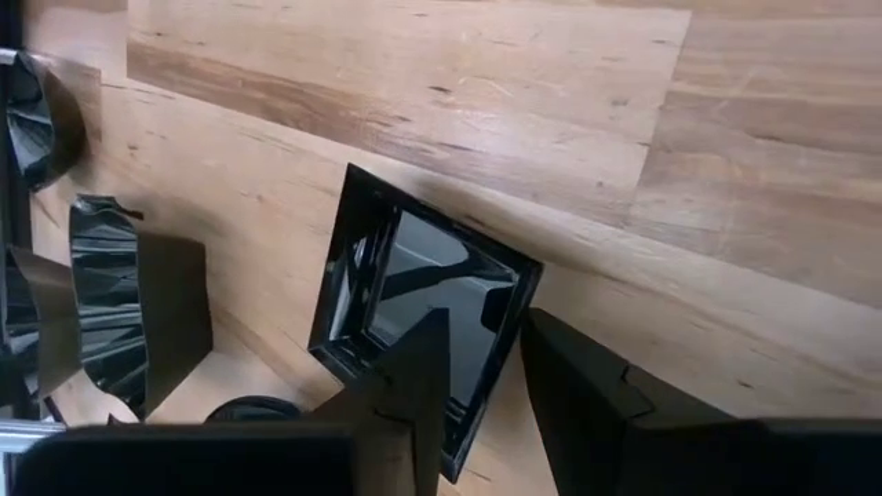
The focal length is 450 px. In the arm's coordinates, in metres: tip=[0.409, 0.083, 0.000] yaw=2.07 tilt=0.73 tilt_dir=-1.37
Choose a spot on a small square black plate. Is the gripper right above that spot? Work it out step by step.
Small square black plate: at (415, 295)
Going straight down, the gripper lands at: (493, 323)
Error right in the image ≈ -0.025 m
Error up in the image ≈ 0.002 m
Image right, in the arm's axes = (cos(yaw), sin(yaw)) = (cos(2.07), sin(2.07)) = (-0.479, 0.878)
Image up, in the arm's axes = (-sin(yaw), cos(yaw)) = (-0.878, -0.479)
Move = error right × image right + error up × image up = -0.025 × (-0.479, 0.878) + 0.002 × (-0.878, -0.479) = (0.010, -0.023) m
New position = tip + move = (0.409, 0.083) + (0.010, -0.023) = (0.419, 0.060) m
Distance to move = √(0.010² + (-0.023)²) = 0.025 m
Lined up (within 0.02 m)? 0.025 ≥ 0.02, so no
